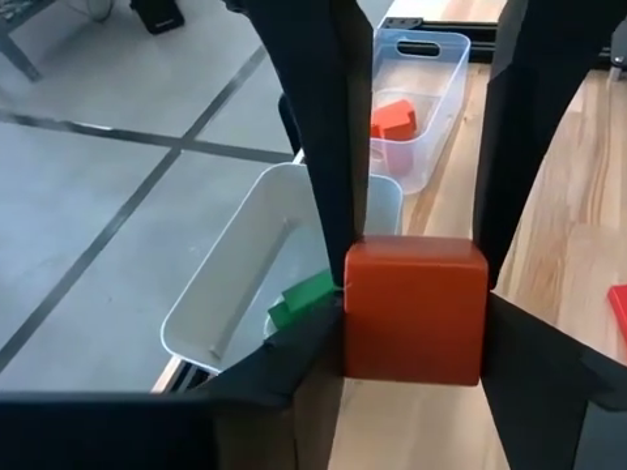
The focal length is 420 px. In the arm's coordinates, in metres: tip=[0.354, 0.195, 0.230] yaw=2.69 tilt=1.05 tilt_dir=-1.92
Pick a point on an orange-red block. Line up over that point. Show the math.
Orange-red block: pixel (417, 276)
Going straight down, the gripper lands at: (416, 312)
Gap right in the picture ≈ 0.003 m
Gap up in the picture ≈ -0.004 m
Picture right, in the arm's axes = (cos(yaw), sin(yaw)) = (cos(2.69), sin(2.69)) = (-0.900, 0.436)
Picture up, in the arm's axes = (-sin(yaw), cos(yaw)) = (-0.436, -0.900)
Move = gap right × picture right + gap up × picture up = 0.003 × (-0.900, 0.436) + (-0.004) × (-0.436, -0.900) = (-0.001, 0.005) m
Goal = tip + move = (0.354, 0.195) + (-0.001, 0.005) = (0.353, 0.200) m
Length of the move = √((-0.001)² + 0.005²) = 0.005 m
Already lined up (within 0.02 m)? 0.005 < 0.02, so yes
